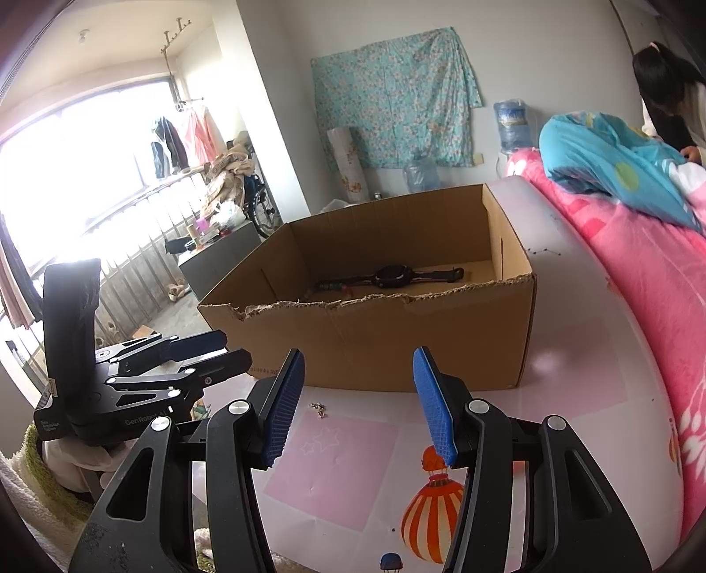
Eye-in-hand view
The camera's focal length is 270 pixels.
Ranking pixel 433,121 and pixel 271,225 by distance from the camera, which comes out farther? Use a full sentence.
As for pixel 433,121 and pixel 271,225, the farther away is pixel 271,225.

Pick the farther one: pixel 274,452 or pixel 396,314. Use a full sentence.
Depth comparison of pixel 274,452 and pixel 396,314: the farther is pixel 396,314.

Work out whether pixel 149,261 or pixel 531,243 is the more distant one. Use a full sentence.
Of pixel 149,261 and pixel 531,243, the camera is farther from pixel 149,261.

Tell me the distance from the viewpoint to pixel 164,256. Use a full sentence.
In camera coordinates, pixel 164,256 has a depth of 2.08 m.

Pixel 164,256 from pixel 433,121, distance? Use a full sentence.
The vector from pixel 164,256 to pixel 433,121 has a length of 2.65 m.

